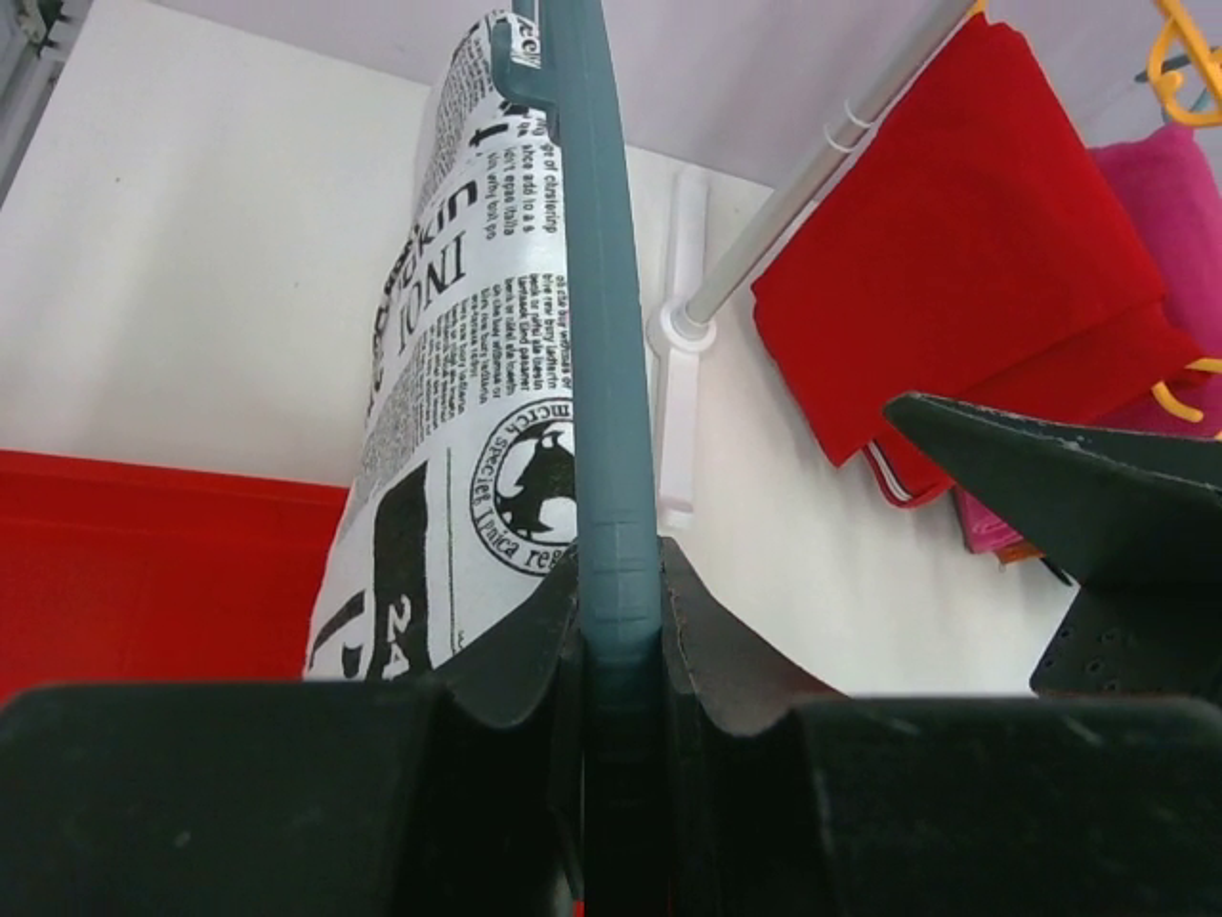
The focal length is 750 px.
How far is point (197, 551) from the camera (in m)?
0.48
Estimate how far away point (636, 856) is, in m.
0.09
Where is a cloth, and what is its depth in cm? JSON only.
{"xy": [974, 266], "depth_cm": 48.1}
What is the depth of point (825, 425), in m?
0.62
